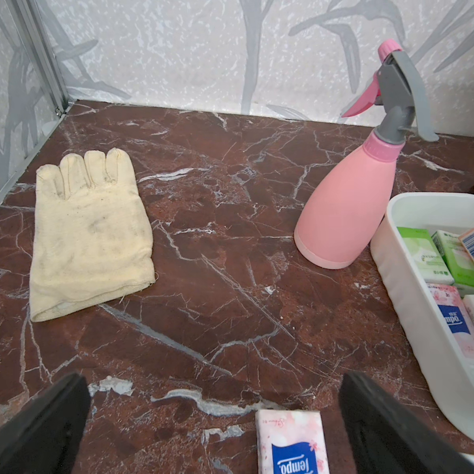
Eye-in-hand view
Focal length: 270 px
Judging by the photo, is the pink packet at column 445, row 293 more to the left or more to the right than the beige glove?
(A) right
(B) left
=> (A)
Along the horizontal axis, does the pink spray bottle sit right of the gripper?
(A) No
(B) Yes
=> (B)
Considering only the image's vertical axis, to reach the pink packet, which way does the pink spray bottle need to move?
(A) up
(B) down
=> (B)
